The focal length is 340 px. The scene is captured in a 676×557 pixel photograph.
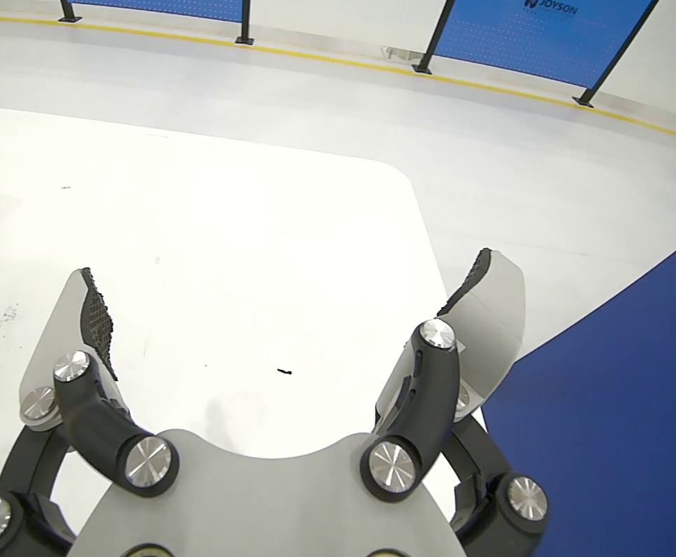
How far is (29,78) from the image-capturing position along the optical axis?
4.766 ft

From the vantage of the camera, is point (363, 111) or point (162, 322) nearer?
point (162, 322)

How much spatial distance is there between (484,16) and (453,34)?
23.6cm

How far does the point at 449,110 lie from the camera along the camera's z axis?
220.9cm

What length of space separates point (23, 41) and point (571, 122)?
3.910 meters

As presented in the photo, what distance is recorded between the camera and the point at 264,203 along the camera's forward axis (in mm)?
393

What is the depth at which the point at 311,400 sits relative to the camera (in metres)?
0.280

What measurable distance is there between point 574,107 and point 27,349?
3.646 meters

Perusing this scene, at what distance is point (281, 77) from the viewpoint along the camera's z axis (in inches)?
78.63

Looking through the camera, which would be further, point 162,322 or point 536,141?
point 536,141

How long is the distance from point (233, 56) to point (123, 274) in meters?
2.366

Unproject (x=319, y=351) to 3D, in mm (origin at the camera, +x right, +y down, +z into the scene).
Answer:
(-19, 65, 305)

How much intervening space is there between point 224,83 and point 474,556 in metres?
2.230

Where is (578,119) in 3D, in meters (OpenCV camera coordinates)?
(1.860, -1.214, 2.618)

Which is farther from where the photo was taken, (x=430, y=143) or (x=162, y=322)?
(x=430, y=143)

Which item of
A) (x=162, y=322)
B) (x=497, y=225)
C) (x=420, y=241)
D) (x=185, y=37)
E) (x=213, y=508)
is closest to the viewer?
(x=213, y=508)

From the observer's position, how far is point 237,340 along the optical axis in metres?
0.291

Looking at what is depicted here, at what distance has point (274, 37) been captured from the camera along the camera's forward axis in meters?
2.241

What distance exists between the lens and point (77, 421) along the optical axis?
0.069 metres

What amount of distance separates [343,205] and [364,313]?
0.152m

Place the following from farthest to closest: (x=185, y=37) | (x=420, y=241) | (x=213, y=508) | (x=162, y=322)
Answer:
(x=185, y=37) → (x=420, y=241) → (x=162, y=322) → (x=213, y=508)

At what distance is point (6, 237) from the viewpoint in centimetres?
28.4

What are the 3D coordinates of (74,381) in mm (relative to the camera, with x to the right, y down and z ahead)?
(-61, 25, 72)
